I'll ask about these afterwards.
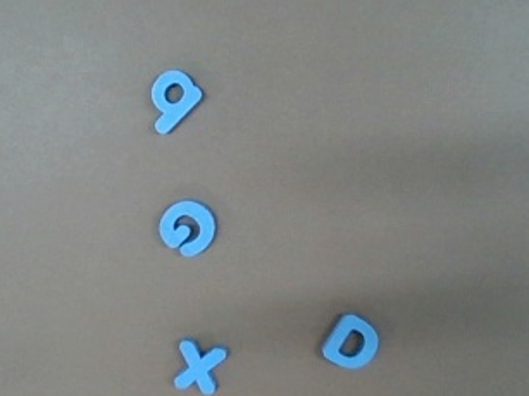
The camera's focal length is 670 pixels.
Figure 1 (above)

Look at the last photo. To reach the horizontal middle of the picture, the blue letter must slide left.
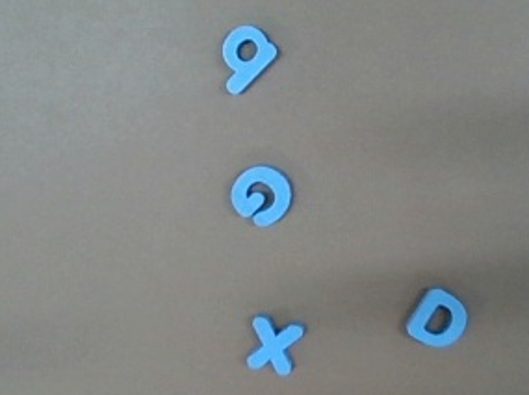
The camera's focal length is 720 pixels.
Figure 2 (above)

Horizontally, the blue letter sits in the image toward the right.
